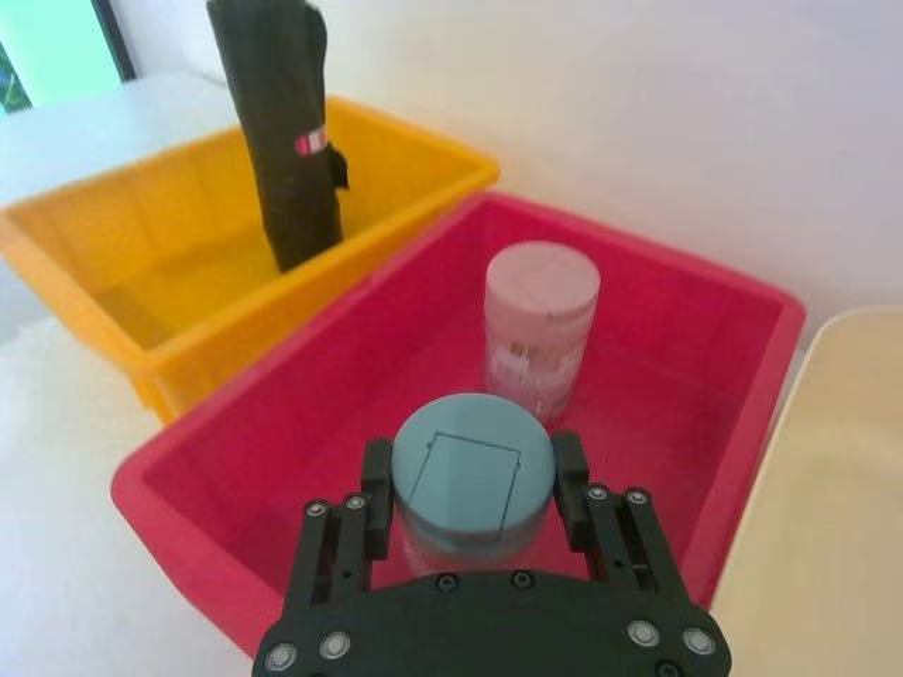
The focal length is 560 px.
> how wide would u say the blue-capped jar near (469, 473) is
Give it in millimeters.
Probably around 49 mm.
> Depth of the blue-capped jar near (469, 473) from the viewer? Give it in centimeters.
Somewhere near 16.8 cm.
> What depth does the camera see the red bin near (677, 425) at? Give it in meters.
About 0.279 m from the camera.
